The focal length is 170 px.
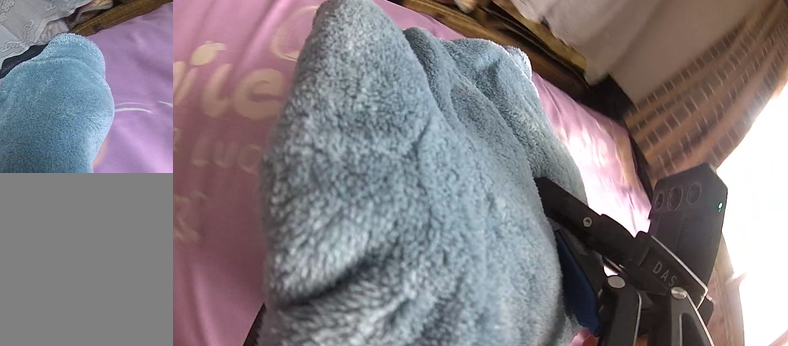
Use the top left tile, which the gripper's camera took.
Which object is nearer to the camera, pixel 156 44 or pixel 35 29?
pixel 156 44

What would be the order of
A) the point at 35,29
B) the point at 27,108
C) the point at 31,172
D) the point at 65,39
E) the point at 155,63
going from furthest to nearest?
the point at 35,29 → the point at 155,63 → the point at 65,39 → the point at 27,108 → the point at 31,172

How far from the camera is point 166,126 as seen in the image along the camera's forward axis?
142 millimetres

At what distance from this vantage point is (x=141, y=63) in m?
0.217

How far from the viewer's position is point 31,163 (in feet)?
0.272

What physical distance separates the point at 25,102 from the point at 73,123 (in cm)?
4.0

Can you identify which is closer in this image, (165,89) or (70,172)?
(70,172)

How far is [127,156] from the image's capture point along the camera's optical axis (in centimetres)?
14.0

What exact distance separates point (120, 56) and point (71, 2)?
0.953 ft

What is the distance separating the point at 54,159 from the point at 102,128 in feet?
0.138

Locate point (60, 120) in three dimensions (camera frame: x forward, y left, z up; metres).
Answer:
(0.103, 0.016, -0.021)

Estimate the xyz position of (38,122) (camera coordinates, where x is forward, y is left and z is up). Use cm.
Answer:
(10.2, 2.9, -2.2)

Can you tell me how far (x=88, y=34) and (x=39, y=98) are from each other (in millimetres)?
410

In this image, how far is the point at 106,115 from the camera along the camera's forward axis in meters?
0.122

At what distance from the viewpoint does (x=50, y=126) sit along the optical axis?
0.100m

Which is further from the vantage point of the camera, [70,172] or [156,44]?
[156,44]

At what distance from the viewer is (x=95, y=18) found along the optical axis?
49.2 centimetres

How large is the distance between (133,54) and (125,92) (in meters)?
0.069

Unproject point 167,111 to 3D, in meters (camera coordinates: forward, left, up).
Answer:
(0.154, -0.080, -0.019)

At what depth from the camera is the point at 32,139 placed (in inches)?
3.68

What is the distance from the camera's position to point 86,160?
9.0 cm

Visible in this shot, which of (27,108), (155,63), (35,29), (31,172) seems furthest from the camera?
(35,29)

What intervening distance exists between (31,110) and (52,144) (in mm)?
32
